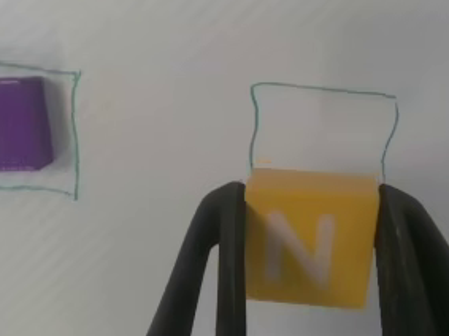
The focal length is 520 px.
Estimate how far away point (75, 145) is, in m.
0.179
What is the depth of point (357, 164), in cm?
18.4
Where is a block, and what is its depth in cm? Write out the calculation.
Pixel: (311, 210)
Endpoints: (302, 303), (314, 172)
Size in the image = sqrt((314 - 302)^2 + (303 - 172)^2) = 132 px
Actual size ≈ 3.3 cm
Distance = focal length * actual size / size in the image = 520 * 3.3 / 132 = 13.0 cm
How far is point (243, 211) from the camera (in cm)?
11.7
